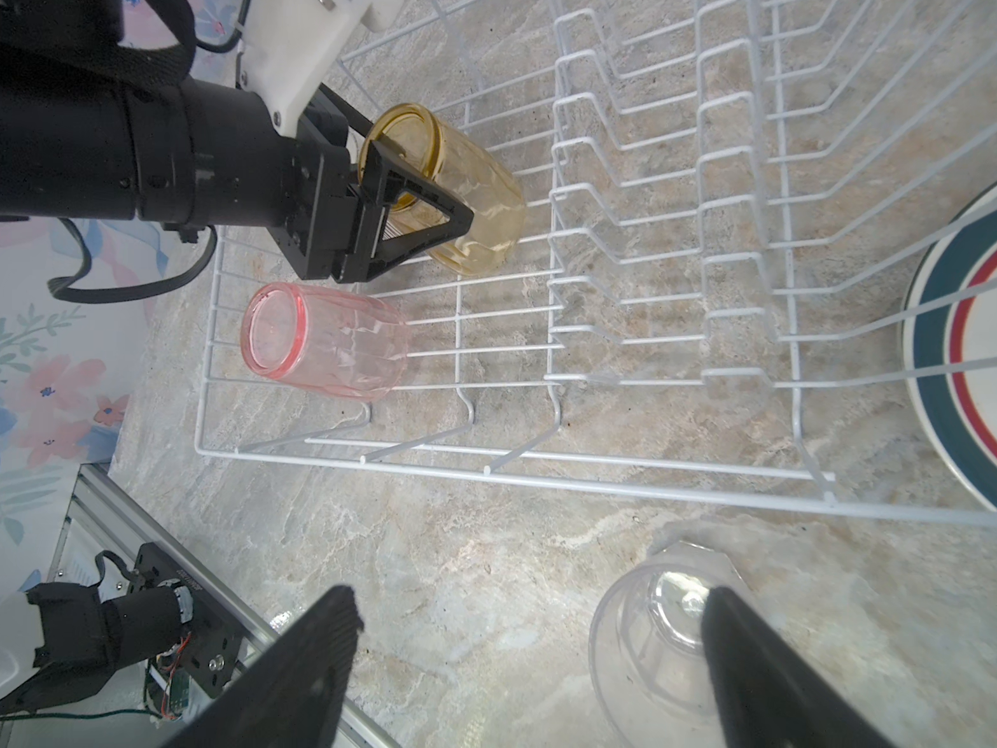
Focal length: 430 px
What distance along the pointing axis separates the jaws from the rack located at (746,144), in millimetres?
251 mm
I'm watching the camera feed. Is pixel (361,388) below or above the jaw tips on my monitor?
Above
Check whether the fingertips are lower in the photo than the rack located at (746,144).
Yes
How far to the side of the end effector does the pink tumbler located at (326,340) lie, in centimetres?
13.7 cm left
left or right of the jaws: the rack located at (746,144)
Right
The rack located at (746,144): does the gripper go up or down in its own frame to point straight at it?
Up
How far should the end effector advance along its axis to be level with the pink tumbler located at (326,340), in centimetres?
21.2 cm
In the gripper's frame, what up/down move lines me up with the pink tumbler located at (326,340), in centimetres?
3.1 cm down
